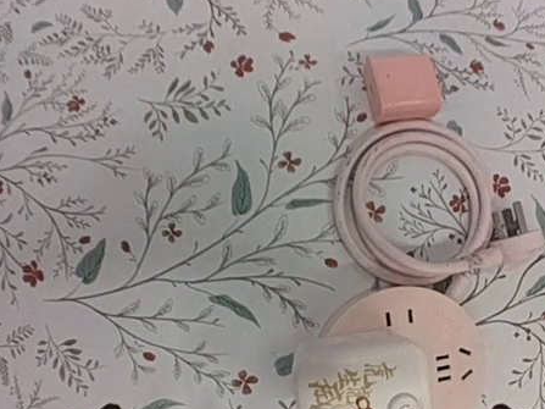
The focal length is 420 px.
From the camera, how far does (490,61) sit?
276 mm

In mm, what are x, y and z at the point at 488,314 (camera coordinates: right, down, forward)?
(139, 71, 238)

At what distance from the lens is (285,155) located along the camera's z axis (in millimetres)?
267

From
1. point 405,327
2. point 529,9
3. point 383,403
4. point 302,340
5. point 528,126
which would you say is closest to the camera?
point 383,403

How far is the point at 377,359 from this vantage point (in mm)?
154

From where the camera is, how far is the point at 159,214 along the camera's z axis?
0.262m

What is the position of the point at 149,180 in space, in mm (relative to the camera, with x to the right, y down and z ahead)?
(-82, -16, 268)

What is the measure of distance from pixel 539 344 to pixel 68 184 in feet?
1.130

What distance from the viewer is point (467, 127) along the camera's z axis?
26.6cm

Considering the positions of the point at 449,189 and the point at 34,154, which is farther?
the point at 34,154

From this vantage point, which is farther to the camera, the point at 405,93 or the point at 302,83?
the point at 302,83

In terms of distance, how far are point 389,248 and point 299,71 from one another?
0.136m

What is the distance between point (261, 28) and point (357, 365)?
0.239m

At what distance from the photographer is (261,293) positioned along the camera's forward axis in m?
0.249

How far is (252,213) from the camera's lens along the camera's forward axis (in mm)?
260

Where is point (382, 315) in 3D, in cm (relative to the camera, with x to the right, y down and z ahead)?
(5.9, 6.0, 21.5)

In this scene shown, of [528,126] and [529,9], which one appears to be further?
[529,9]

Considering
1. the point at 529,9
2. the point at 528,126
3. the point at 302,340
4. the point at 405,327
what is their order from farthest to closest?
the point at 529,9
the point at 528,126
the point at 302,340
the point at 405,327

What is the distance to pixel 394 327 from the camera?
213 millimetres

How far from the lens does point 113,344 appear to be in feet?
0.806

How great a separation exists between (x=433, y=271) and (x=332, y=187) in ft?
0.268

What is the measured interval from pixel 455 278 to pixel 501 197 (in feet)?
0.220

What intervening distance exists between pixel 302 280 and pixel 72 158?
0.182 metres
